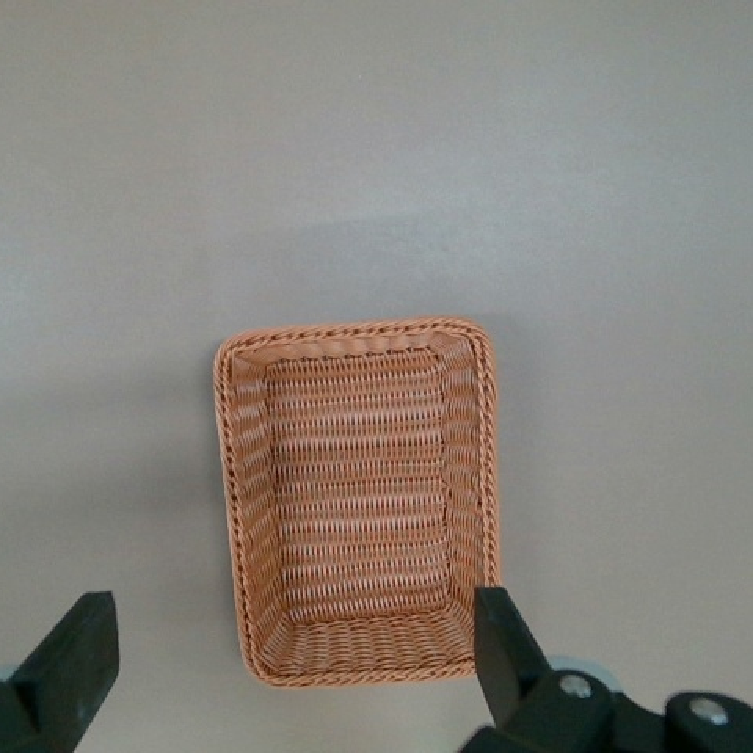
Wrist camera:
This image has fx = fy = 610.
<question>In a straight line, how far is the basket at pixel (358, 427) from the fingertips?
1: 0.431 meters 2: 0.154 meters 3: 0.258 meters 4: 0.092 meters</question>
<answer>1: 0.431 meters</answer>
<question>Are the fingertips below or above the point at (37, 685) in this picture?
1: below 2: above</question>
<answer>2: above</answer>
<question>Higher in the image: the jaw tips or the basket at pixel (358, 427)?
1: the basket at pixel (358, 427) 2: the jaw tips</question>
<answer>1: the basket at pixel (358, 427)</answer>
